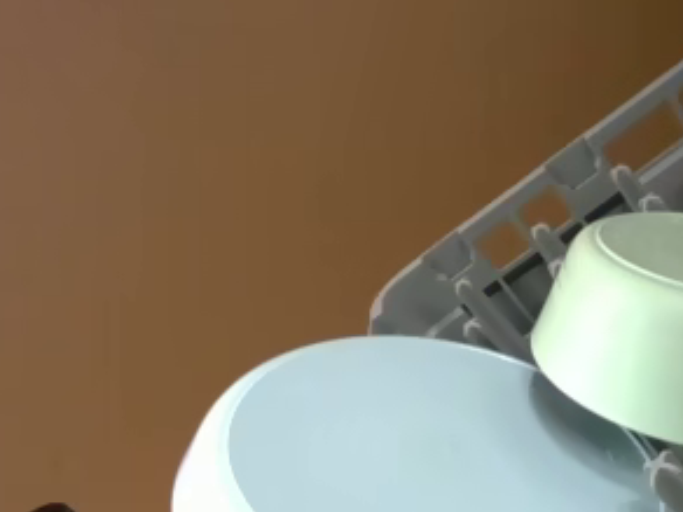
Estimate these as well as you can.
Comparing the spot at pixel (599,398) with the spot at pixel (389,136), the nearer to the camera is the spot at pixel (599,398).
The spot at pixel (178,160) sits 63 cm from the camera.
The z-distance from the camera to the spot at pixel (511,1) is 56 cm.
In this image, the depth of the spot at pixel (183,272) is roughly 66 cm.
